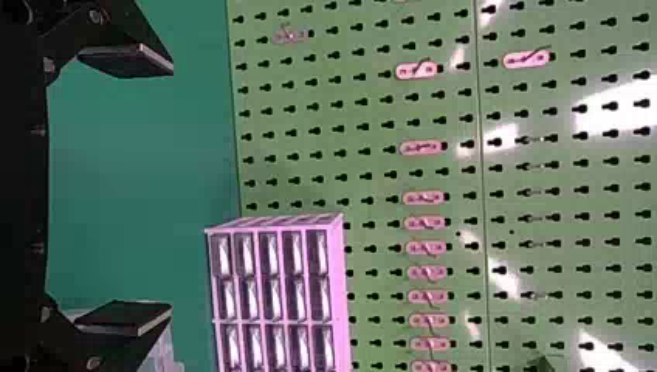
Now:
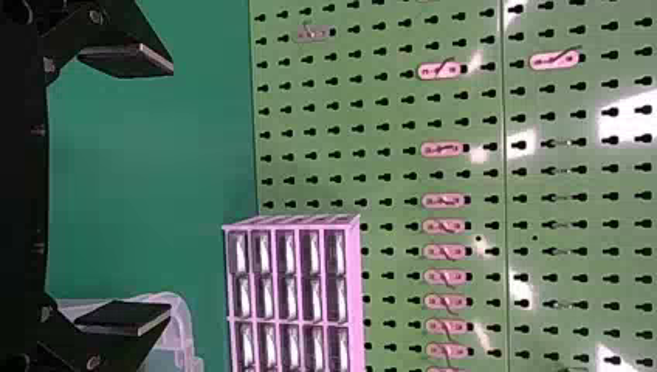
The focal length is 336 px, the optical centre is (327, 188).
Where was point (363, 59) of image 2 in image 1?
[341, 60]
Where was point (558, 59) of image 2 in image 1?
[530, 58]
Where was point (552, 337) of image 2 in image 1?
[529, 326]
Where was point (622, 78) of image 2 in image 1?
[589, 76]
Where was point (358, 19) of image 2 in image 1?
[336, 20]
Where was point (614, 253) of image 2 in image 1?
[586, 244]
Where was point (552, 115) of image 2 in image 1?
[525, 112]
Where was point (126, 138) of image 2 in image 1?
[101, 146]
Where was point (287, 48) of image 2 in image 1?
[266, 50]
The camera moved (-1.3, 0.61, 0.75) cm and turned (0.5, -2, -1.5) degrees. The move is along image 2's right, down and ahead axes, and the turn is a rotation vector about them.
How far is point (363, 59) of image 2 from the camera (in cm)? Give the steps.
Match in image 1: (341, 60)
Lens distortion: small
With the camera's turn undone = (341, 60) rotated by (-0.5, 2, 1.5) degrees = (356, 64)
Disparity in x = 356 − 363 = -7 px, too small to triangulate
Depth by eye ≈ 67.0 cm
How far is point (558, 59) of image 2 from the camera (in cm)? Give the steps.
Match in image 1: (530, 58)
Lens distortion: small
With the camera's turn undone = (530, 58) rotated by (-0.5, 2, 1.5) degrees = (549, 64)
Disparity in x = 549 − 558 = -9 px, too small to triangulate
Depth by eye ≈ 59.9 cm
